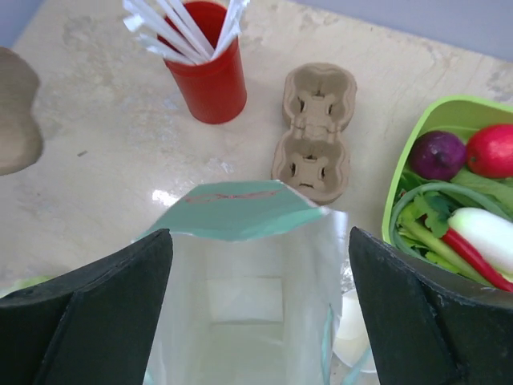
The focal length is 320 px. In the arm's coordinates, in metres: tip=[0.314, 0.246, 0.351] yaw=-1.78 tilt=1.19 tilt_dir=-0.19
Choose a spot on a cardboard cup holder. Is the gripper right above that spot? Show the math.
Cardboard cup holder: pixel (314, 132)
Spot straight below the gripper: (274, 280)
Gap right in the image ~ 0.060 m
Gap up in the image ~ 0.198 m
Image right, in the arm's axes = (cos(yaw), sin(yaw)) = (cos(-1.78), sin(-1.78)) = (-0.208, -0.978)
Image up, in the arm's axes = (-sin(yaw), cos(yaw)) = (0.978, -0.208)
Move = gap right * image right + gap up * image up = 0.060 * (-0.208, -0.978) + 0.198 * (0.978, -0.208) = (0.181, -0.100) m
New position = tip + move = (0.314, 0.246) + (0.181, -0.100) = (0.495, 0.146) m
Distance to move = sqrt(0.181**2 + (-0.100)**2) = 0.207 m
Lined up (within 0.02 m)? 0.207 >= 0.02, so no
